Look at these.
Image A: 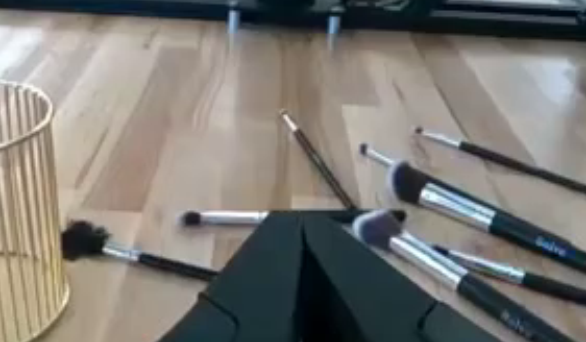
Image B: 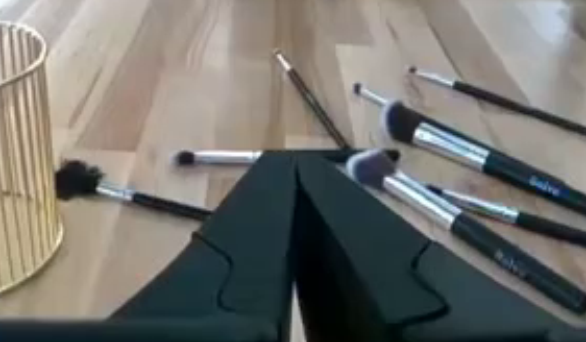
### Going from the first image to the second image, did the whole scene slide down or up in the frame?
Up.

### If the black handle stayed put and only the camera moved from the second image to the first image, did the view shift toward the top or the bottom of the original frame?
The top.

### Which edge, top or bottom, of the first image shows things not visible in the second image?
Top.

